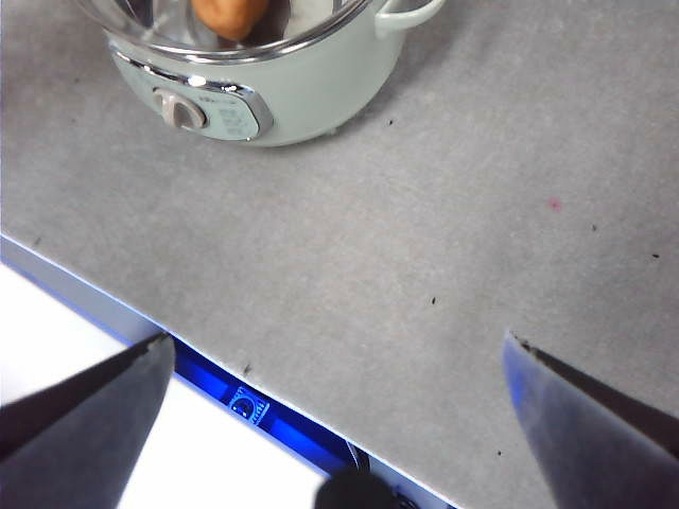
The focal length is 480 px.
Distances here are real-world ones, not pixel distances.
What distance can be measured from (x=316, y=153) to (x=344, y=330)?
16.1 cm

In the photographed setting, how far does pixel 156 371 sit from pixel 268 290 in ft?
0.97

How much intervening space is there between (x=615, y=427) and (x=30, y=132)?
523 millimetres

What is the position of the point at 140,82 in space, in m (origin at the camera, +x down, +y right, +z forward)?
(-0.124, -0.151, 0.350)

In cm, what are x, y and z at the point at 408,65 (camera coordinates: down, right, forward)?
(-17.6, 5.7, 44.9)

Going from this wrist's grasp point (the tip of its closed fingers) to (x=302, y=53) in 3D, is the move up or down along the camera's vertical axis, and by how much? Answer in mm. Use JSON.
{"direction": "up", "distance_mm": 155}

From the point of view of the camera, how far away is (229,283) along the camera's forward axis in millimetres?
411

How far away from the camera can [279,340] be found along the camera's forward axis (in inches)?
15.64

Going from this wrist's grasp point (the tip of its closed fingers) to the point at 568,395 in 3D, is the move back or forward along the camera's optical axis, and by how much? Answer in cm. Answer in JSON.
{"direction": "back", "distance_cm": 3.1}

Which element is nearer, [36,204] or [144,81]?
[144,81]

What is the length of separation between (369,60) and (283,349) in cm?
23.8

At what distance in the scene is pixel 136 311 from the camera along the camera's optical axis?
40.9cm

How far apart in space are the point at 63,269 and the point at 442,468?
1.176 feet

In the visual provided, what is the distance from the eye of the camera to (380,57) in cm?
37.1

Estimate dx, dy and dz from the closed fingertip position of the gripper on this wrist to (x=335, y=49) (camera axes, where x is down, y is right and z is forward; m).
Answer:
(-0.162, -0.008, 0.187)

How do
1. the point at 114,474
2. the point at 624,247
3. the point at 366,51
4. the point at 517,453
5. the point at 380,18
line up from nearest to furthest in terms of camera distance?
1. the point at 114,474
2. the point at 380,18
3. the point at 366,51
4. the point at 517,453
5. the point at 624,247

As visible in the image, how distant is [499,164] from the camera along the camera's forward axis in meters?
0.42

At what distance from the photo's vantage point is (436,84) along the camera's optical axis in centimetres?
44.3

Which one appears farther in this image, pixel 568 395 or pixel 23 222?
pixel 23 222

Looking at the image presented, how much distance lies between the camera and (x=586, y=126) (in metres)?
0.43

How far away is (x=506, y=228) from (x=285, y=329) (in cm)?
20.6

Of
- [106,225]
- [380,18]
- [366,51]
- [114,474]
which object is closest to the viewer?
[114,474]

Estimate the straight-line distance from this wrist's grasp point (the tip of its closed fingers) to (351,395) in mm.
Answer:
267

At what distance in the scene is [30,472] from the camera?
7.5 cm

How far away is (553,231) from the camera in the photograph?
1.335ft

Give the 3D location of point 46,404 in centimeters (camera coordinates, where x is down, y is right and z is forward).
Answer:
(2.7, -5.4, 8.6)

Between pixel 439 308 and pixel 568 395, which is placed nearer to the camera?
pixel 568 395
